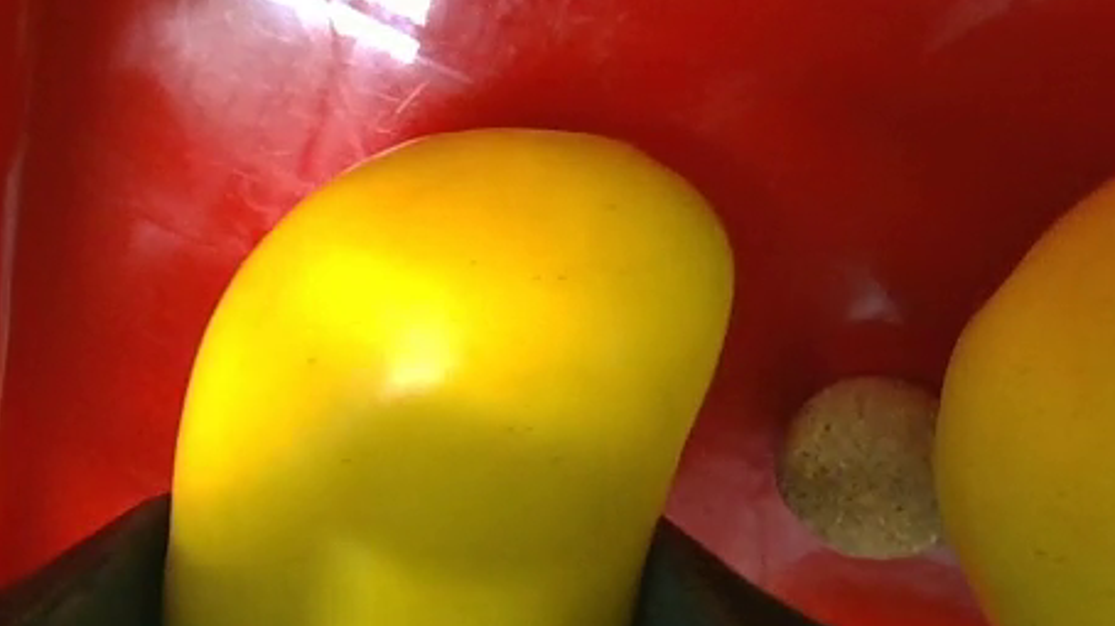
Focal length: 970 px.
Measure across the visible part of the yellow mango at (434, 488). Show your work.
Actual span ≈ 5.9 cm
Endpoints: (182, 410), (644, 553)
Span in pixels = √((644 - 182)² + (553 - 410)²) = 484 px
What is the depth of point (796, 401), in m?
0.14
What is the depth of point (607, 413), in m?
0.10
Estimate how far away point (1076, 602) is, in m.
0.08
